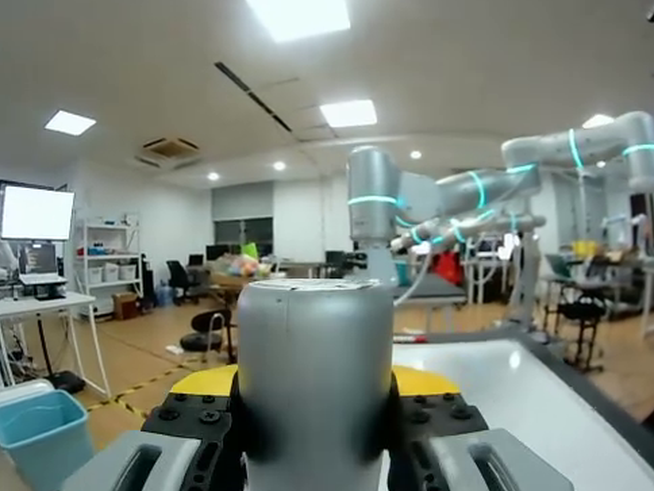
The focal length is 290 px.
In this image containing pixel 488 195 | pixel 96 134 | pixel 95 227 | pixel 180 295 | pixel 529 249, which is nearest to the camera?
pixel 488 195

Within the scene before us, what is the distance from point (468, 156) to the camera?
4280 millimetres

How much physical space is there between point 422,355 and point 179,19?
237.2 cm

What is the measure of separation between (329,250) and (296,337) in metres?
4.97

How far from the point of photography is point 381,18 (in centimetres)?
158.4

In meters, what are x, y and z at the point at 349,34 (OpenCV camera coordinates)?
(0.184, -1.644, 1.788)

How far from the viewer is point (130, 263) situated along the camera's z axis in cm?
411.3

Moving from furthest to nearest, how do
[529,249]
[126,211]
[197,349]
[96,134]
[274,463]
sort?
[126,211] → [96,134] → [529,249] → [197,349] → [274,463]

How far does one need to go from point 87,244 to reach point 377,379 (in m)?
4.96

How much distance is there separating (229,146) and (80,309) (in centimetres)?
351.7

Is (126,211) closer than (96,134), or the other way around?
(96,134)

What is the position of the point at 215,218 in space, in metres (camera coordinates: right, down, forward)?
(-2.307, -0.561, 5.610)

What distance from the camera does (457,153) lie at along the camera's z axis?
4.22 metres

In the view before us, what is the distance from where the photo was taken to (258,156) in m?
4.39

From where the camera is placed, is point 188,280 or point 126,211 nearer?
point 126,211

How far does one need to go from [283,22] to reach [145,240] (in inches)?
174.12

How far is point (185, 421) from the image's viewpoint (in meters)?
0.06

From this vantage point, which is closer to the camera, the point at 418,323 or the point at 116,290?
the point at 418,323

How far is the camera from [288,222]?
534.6cm

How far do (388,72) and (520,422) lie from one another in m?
2.80

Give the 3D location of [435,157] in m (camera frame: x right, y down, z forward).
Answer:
(1.849, -1.487, 4.456)

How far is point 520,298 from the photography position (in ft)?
6.20

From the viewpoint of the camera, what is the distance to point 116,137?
2.93 metres
